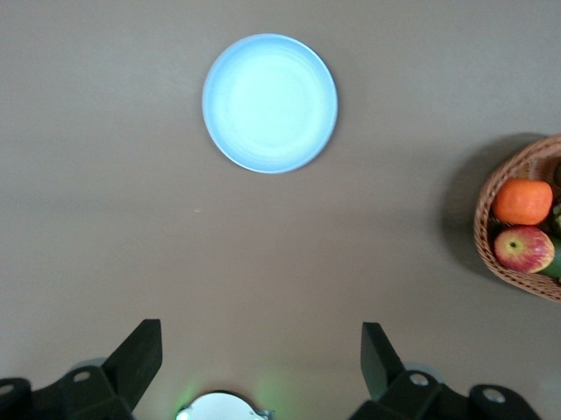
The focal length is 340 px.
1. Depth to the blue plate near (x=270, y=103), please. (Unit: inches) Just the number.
20.6
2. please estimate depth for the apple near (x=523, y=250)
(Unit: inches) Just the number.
18.8
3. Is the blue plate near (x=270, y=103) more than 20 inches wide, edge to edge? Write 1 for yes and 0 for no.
0
